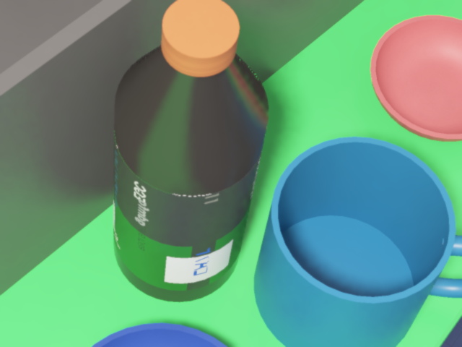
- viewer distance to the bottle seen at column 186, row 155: 20.2 in
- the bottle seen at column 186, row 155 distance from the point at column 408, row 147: 8.5 in
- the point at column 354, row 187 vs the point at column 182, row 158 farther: the point at column 354, row 187
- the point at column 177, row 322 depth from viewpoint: 24.8 in
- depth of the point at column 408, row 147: 27.3 in
